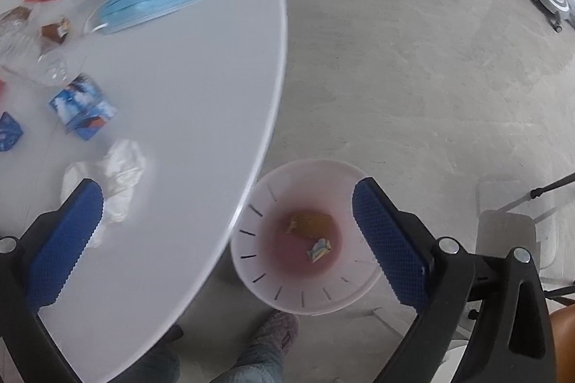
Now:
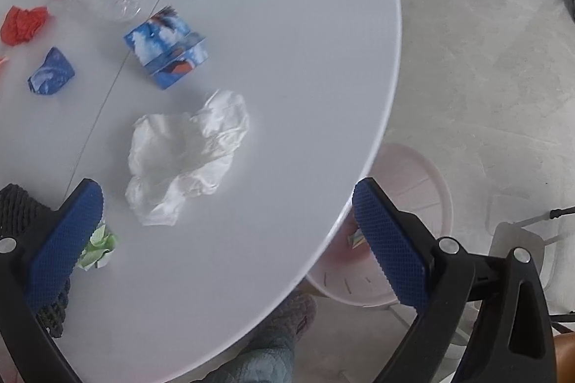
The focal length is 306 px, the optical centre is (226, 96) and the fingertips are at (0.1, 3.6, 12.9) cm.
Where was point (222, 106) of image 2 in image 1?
[122, 152]
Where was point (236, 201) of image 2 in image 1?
[141, 226]
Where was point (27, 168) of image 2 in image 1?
out of view
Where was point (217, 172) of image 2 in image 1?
[120, 204]
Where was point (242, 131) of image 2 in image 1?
[139, 170]
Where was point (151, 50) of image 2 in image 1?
[70, 111]
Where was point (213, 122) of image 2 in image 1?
[114, 165]
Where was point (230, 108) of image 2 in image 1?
[129, 153]
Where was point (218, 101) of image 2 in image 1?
[119, 148]
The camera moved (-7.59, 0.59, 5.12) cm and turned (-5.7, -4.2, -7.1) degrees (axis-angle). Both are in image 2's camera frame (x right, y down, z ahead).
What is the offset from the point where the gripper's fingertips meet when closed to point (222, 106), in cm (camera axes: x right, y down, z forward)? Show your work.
Match in image 1: (122, 152)
Lens distortion: too large to triangulate
Depth ≈ 21.8 cm
Right of the camera = (x - centre x) × depth / focal length = (222 - 226) × 21.8 / 306 = -0.3 cm
Down from the camera = (y - centre y) × depth / focal length = (106 - 96) × 21.8 / 306 = 0.7 cm
From the fingertips = (right, down, depth) - fingertips = (-0.3, 0.7, 21.8) - (0.1, 3.6, 12.9) = (-0.4, -2.9, 8.9) cm
Between the fingers? no
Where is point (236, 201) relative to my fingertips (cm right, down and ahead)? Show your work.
Match in image 1: (141, 226)
Lens distortion: too large to triangulate
Depth ≈ 21.0 cm
Right of the camera ≈ 0.7 cm
Down from the camera ≈ 7.5 cm
From the fingertips = (right, down, depth) - fingertips = (0.7, 7.5, 21.0) - (0.1, 3.6, 12.9) = (0.6, 3.9, 8.1) cm
Between the fingers? no
